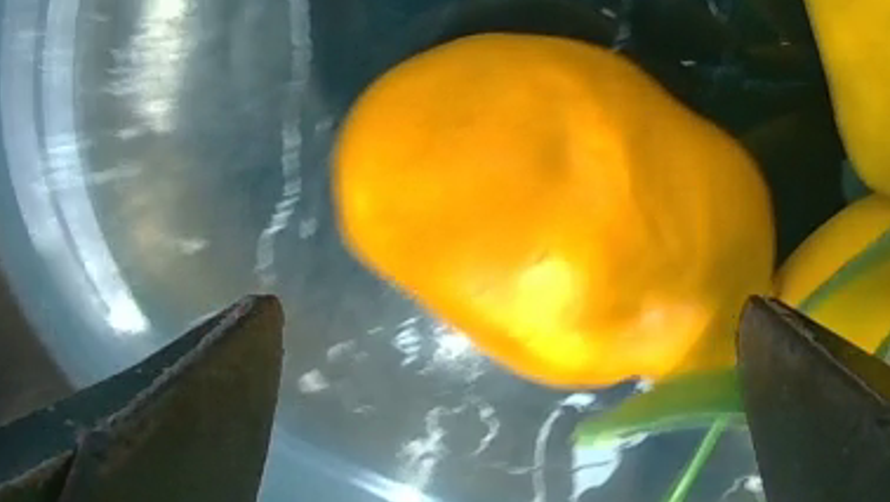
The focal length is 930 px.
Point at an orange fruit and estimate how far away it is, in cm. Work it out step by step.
Pixel: (545, 203)
Edge pixels: (380, 77), (722, 328)
Size in pixels = sqrt((722 - 380)^2 + (328 - 77)^2) = 424 px
Physical size ≈ 8.1 cm
Distance from the camera = focal length * physical size / size in pixels = 930 * 8.1 / 424 = 17.8 cm
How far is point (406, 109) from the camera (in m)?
0.173
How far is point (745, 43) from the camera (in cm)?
21.0
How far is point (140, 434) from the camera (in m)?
0.094
